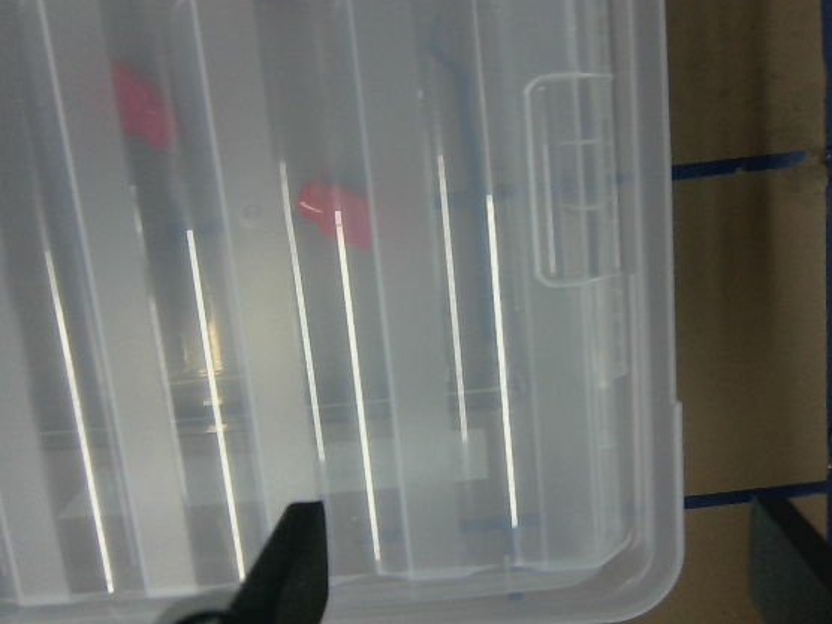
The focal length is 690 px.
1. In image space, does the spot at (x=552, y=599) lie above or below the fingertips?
below
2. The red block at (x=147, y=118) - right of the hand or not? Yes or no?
no
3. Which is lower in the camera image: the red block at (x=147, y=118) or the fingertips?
the fingertips
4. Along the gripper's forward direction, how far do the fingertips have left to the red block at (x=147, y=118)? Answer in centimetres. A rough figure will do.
17
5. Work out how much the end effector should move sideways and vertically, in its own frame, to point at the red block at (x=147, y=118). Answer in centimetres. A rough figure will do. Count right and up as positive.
(-17, 11)
